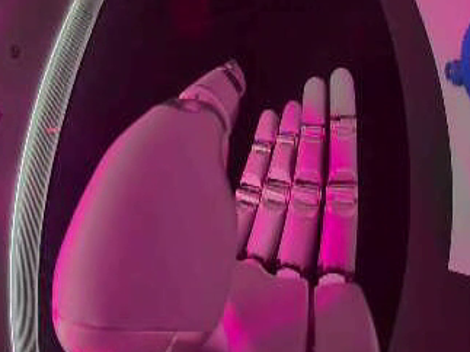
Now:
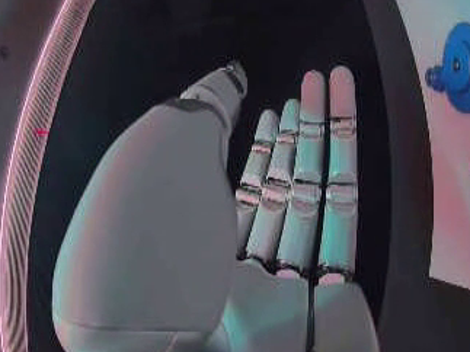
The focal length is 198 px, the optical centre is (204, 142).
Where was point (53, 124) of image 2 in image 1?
[64, 122]
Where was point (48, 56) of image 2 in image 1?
[58, 55]
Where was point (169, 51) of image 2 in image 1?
[181, 48]
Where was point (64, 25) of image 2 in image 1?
[74, 24]
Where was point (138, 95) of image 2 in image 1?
[151, 92]
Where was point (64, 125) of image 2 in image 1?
[75, 124]
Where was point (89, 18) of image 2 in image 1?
[99, 16]
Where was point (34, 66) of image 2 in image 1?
[44, 65]
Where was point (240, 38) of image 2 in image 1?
[253, 34]
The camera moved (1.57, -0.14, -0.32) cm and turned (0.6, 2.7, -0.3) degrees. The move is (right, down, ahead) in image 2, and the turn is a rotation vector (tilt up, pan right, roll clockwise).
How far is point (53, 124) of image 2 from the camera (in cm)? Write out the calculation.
Match in image 1: (64, 122)
Lens distortion: too large to triangulate
Depth ≈ 110.0 cm
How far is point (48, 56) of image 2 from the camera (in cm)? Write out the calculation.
Match in image 1: (58, 55)
Lens distortion: too large to triangulate
Depth ≈ 108.2 cm
